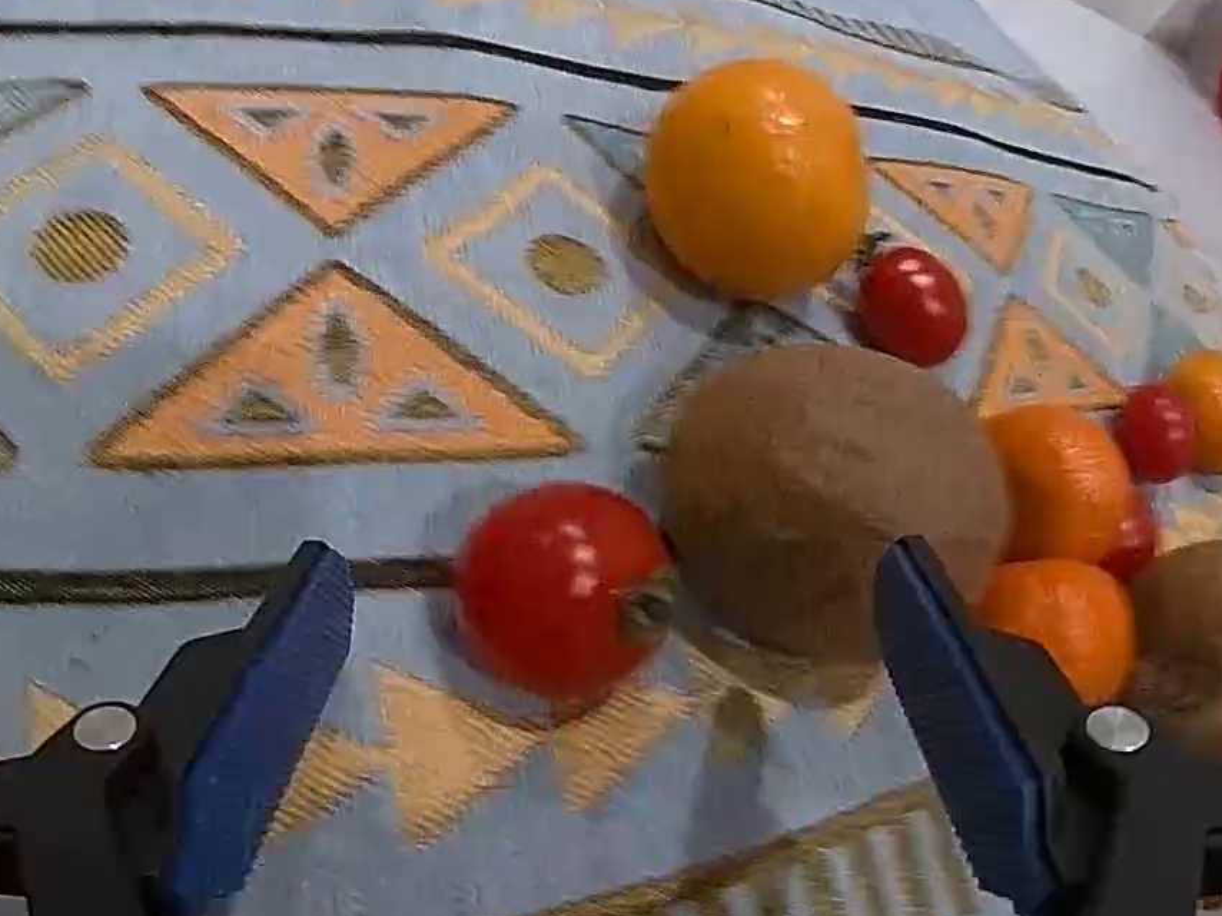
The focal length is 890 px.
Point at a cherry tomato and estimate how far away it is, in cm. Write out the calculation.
Position in the image: (564, 577)
Opposite edges: (461, 617), (668, 565)
Span in pixels = √((668 − 461)² + (617 − 565)²) = 213 px
True span ≈ 3.0 cm
Distance from the camera = focal length × true span / span in pixels = 890 × 3.0 / 213 = 12.5 cm
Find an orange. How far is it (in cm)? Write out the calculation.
Position in the image: (754, 183)
Opposite edges: (738, 62), (771, 298)
Span in pixels = √((771 − 738)² + (298 − 62)²) = 238 px
True span ≈ 5.2 cm
Distance from the camera = focal length × true span / span in pixels = 890 × 5.2 / 238 = 19.4 cm
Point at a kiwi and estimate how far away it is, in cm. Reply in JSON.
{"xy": [803, 461], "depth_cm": 13.3}
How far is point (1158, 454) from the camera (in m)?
0.224
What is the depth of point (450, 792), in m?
0.117
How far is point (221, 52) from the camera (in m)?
0.182
